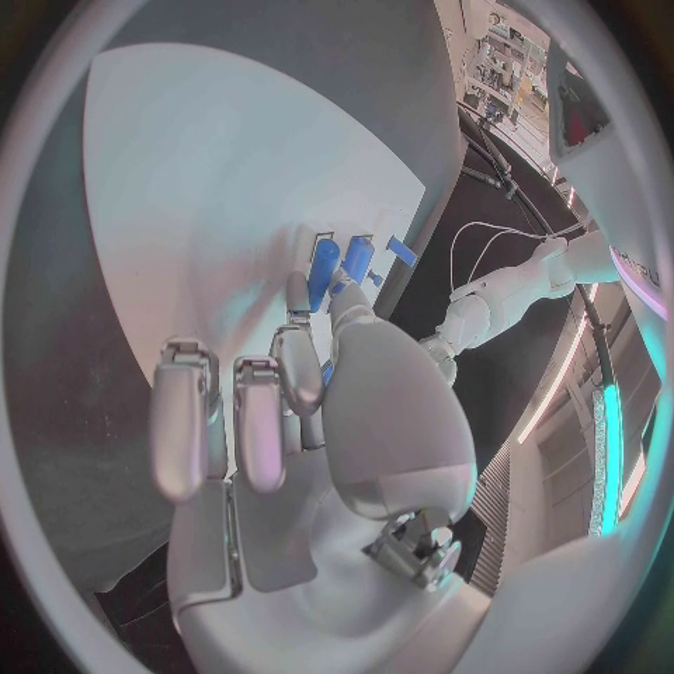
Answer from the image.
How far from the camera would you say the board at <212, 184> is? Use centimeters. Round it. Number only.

6

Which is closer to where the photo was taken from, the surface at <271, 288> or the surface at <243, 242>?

surface at <243, 242>

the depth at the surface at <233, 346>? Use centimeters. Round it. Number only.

13

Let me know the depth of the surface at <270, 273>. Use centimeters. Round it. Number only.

12

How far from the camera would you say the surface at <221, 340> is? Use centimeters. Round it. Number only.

11

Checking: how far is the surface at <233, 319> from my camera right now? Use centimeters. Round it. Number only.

11

